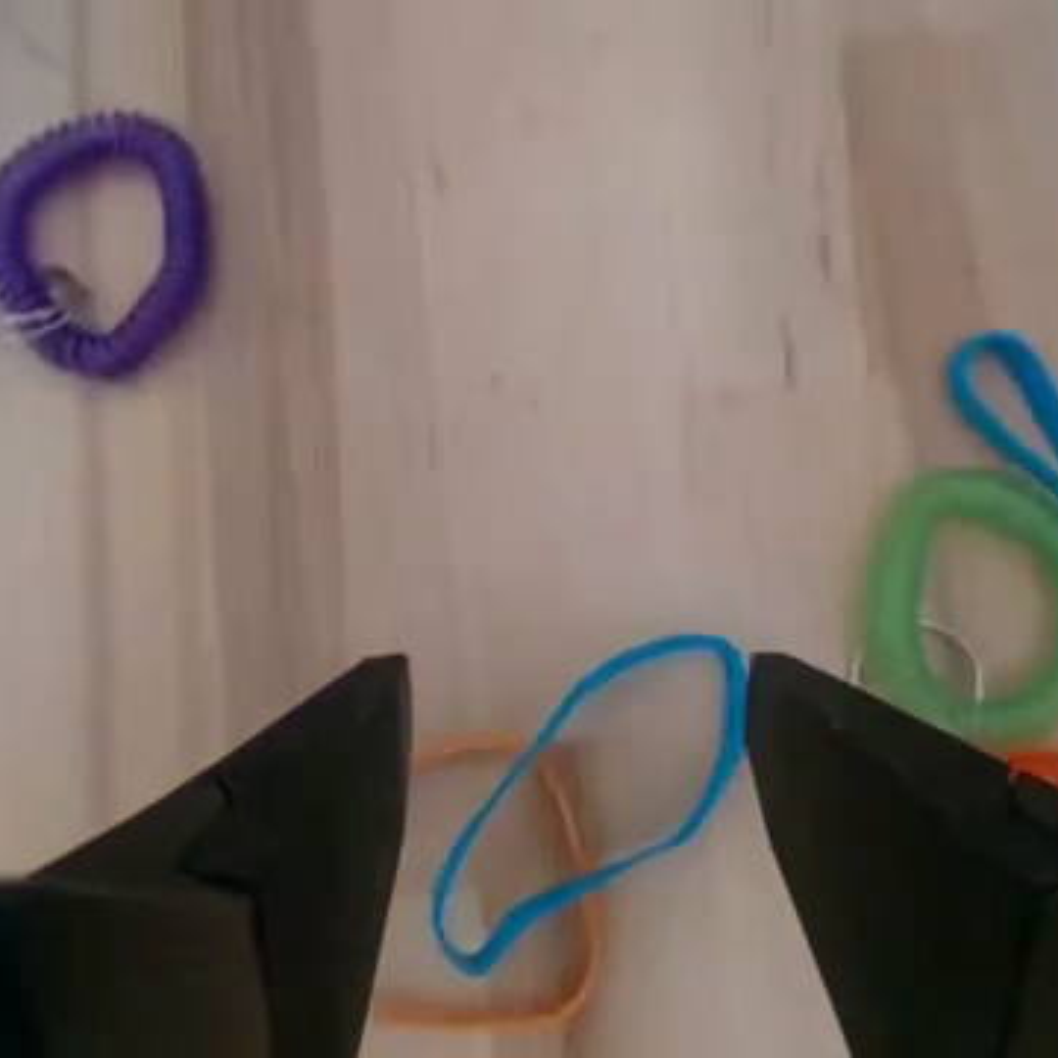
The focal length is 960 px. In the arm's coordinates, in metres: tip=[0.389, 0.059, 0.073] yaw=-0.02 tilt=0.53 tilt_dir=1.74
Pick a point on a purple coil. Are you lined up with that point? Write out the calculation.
Purple coil: at (95, 142)
Where the gripper would land: (595, 704)
Offset right in the image ≈ -0.098 m
Offset up in the image ≈ 0.112 m
Image right, in the arm's axes = (cos(yaw), sin(yaw)) = (cos(-0.02), sin(-0.02)) = (1.000, -0.020)
Image up, in the arm's axes = (-sin(yaw), cos(yaw)) = (0.020, 1.000)
Move = offset right × image right + offset up × image up = -0.098 × (1.000, -0.020) + 0.112 × (0.020, 1.000) = (-0.096, 0.114) m
Target = tip + move = (0.389, 0.059) + (-0.096, 0.114) = (0.293, 0.173) m
Distance to move = √((-0.096)² + 0.114²) = 0.149 m
Lined up (within 0.02 m)? 0.149 ≥ 0.02, so no
